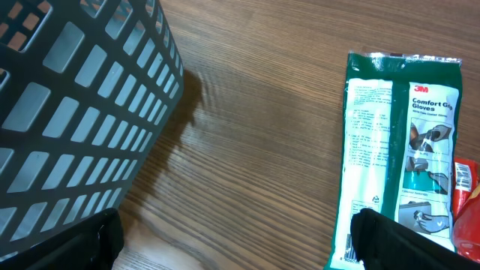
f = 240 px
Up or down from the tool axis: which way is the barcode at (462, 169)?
Go down.
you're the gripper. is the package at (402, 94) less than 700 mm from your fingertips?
yes
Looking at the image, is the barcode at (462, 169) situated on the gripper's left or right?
Easy: right.
